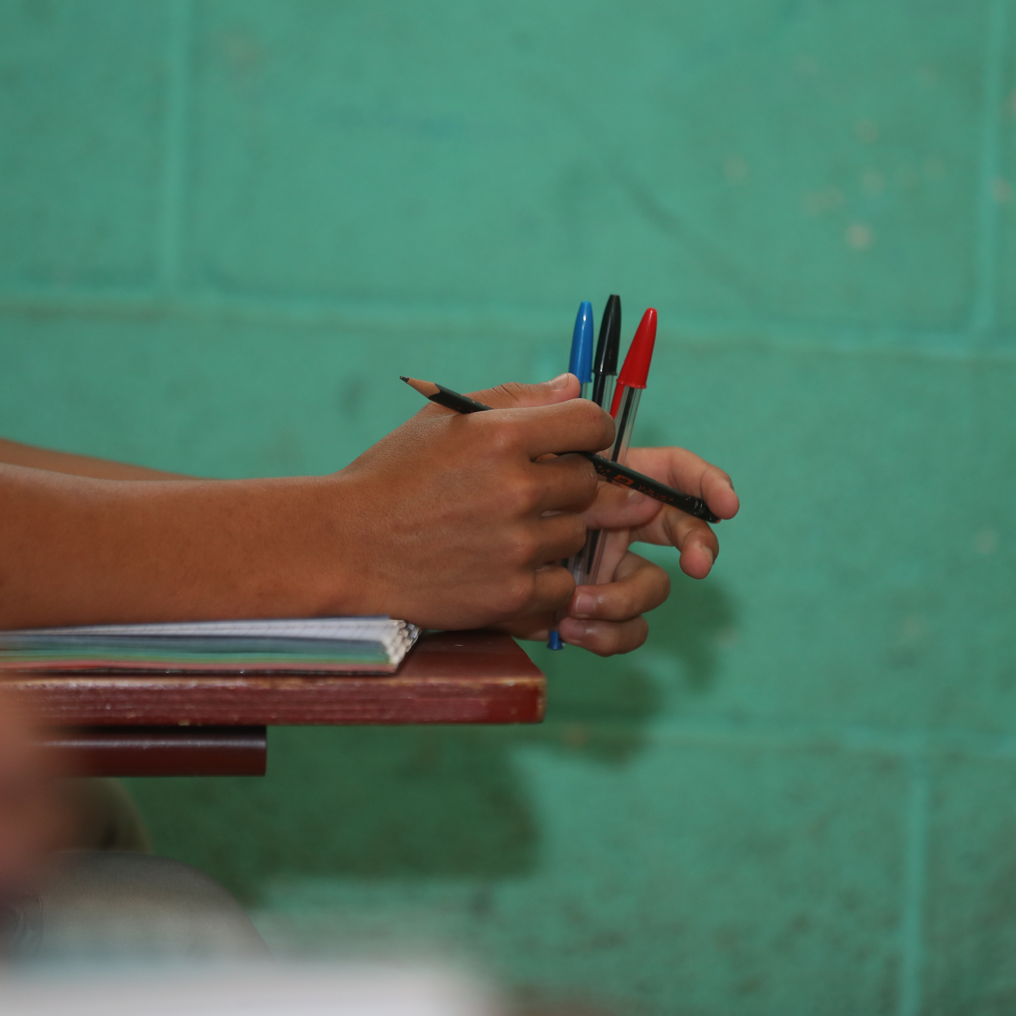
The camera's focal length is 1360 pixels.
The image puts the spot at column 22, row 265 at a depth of 85.5 cm.
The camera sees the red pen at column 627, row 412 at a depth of 59.4 cm.
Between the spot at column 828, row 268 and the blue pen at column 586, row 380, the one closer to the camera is the blue pen at column 586, row 380.
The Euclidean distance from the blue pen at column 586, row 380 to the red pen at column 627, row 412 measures 2.5 cm.
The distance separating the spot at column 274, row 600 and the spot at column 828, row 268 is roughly 51.3 cm.
